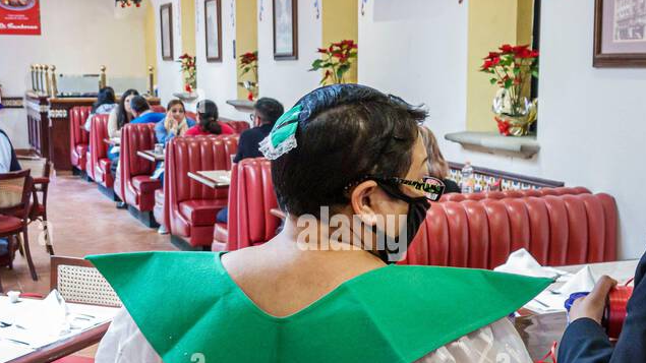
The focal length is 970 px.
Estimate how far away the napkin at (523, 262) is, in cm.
365.2
